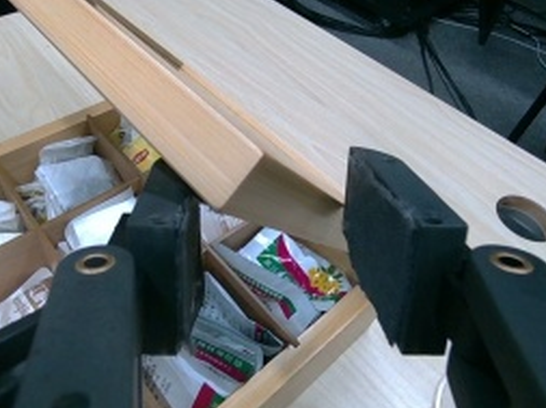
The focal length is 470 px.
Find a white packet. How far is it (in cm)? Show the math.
Pixel: (281, 296)
Endpoints: (240, 255), (309, 324)
Size in pixels = √((309 − 240)² + (324 − 255)²) = 98 px
Physical size ≈ 5.0 cm
Depth = focal length × physical size / size in pixels = 470 × 5.0 / 98 = 24.0 cm
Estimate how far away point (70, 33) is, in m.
0.095
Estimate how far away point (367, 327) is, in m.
0.305
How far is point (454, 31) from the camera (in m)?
1.891
